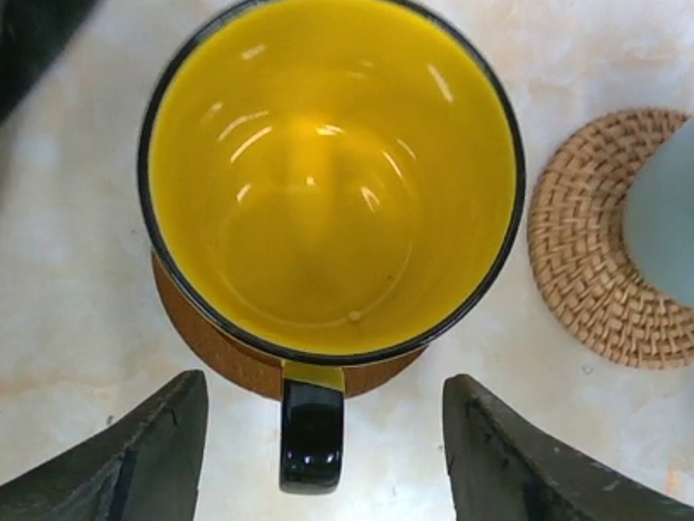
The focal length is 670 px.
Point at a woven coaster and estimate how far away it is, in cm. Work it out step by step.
Position in the image: (595, 262)
Endpoints: (593, 120), (648, 368)
Size in the image = √((648 − 593)² + (368 − 120)²) = 254 px
Physical size ≈ 9.6 cm
Distance = focal length × physical size / size in the image = 670 × 9.6 / 254 = 25.3 cm
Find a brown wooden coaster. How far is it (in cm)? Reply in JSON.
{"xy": [207, 344], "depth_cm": 23.0}
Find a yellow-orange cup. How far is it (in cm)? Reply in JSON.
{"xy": [330, 171], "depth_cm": 23.0}
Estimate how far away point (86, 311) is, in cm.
23.6
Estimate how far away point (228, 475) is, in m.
0.238
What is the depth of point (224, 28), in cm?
15.1
